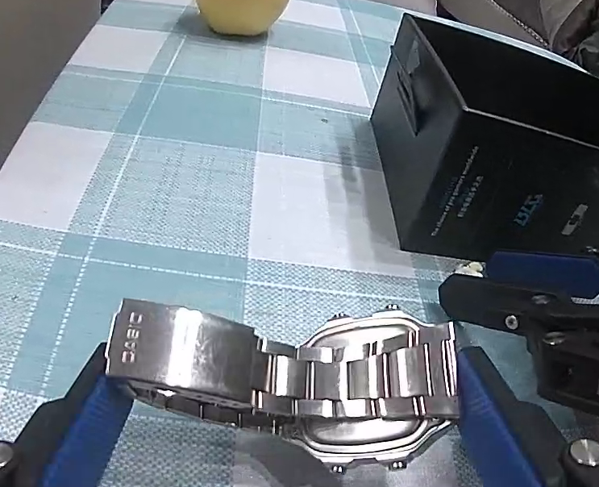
| point 490,349 camera distance (metres) | 0.185 |
| point 61,120 camera distance (metres) | 0.235 |
| point 137,35 camera distance (metres) | 0.330 |
| point 302,217 camera distance (metres) | 0.219 |
| point 274,84 camera distance (metres) | 0.309 |
